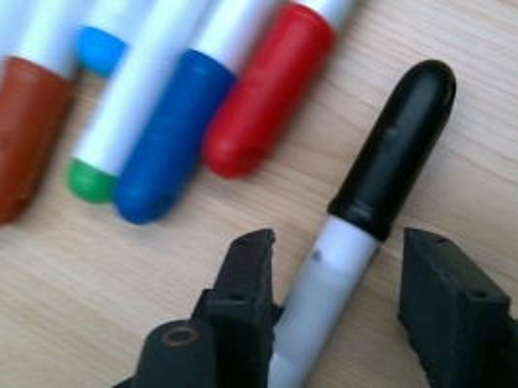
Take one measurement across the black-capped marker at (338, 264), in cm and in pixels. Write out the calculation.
True span ≈ 1.4 cm
Edges: (312, 251), (362, 277)
Span in pixels = √((362 − 312)² + (277 − 251)²) = 56 px
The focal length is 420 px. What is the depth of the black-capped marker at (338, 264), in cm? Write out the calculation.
Depth = focal length × true span ÷ span in pixels = 420 × 1.4 ÷ 56 = 10.5 cm
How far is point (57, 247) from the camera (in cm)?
12.4
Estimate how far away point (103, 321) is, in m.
0.122
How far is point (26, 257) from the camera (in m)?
0.125
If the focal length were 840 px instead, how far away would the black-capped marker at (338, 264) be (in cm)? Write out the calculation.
Depth = focal length × true span ÷ span in pixels = 840 × 1.4 ÷ 56 = 21.0 cm
